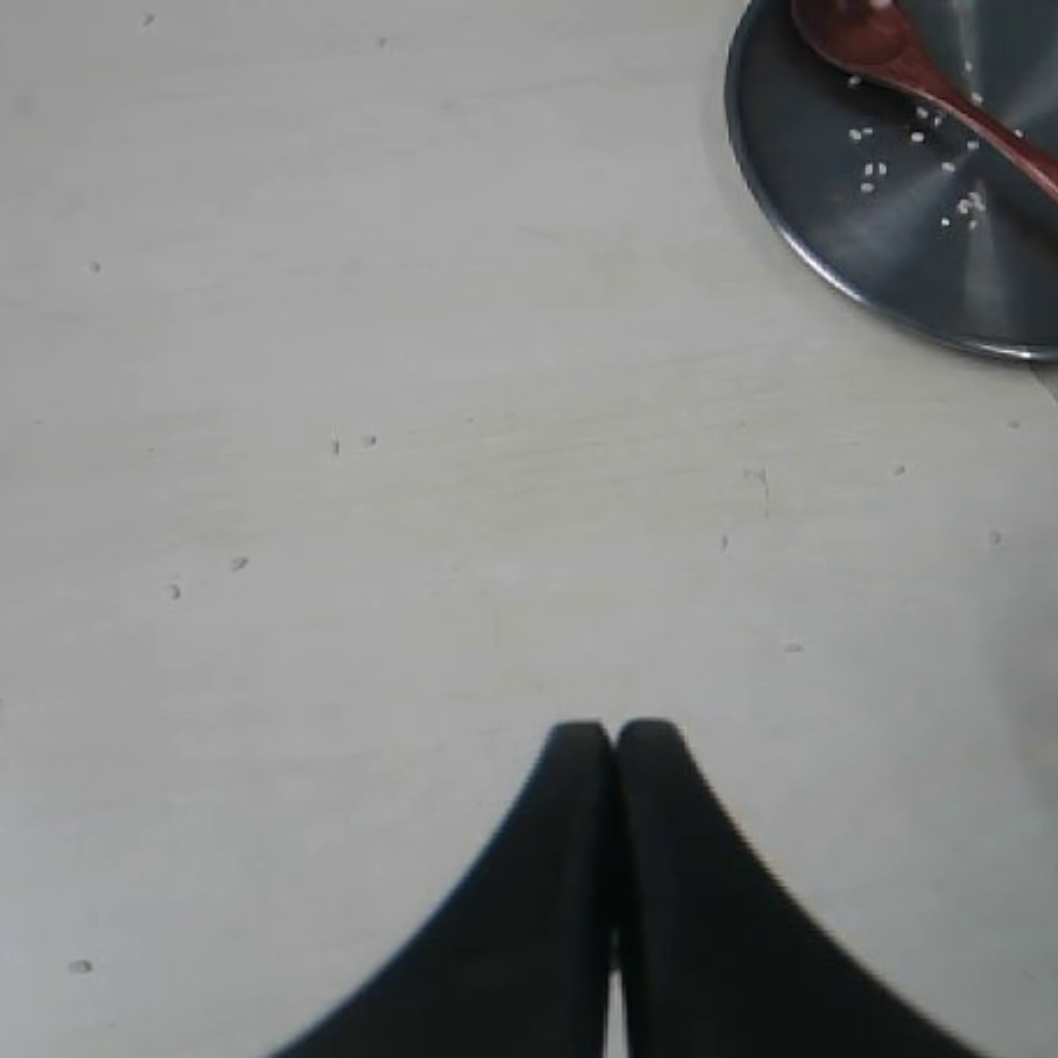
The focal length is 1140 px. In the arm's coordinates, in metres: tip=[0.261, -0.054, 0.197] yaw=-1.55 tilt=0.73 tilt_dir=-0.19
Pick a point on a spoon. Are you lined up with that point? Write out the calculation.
Spoon: pixel (864, 35)
Going straight down, the gripper lands at: (464, 883)
Gap right in the picture ≈ 0.143 m
Gap up in the picture ≈ 0.314 m
Picture right, in the arm's axes = (cos(yaw), sin(yaw)) = (cos(-1.55), sin(-1.55)) = (0.021, -1.000)
Picture up, in the arm's axes = (-sin(yaw), cos(yaw)) = (1.000, 0.021)
Move = gap right · picture right + gap up · picture up = 0.143 · (0.021, -1.000) + 0.314 · (1.000, 0.021) = (0.317, -0.136) m
New position = tip + move = (0.261, -0.054) + (0.317, -0.136) = (0.578, -0.190) m
Length of the move = √(0.317² + (-0.136)²) = 0.345 m
Lined up (within 0.02 m)? 0.345 ≥ 0.02, so no
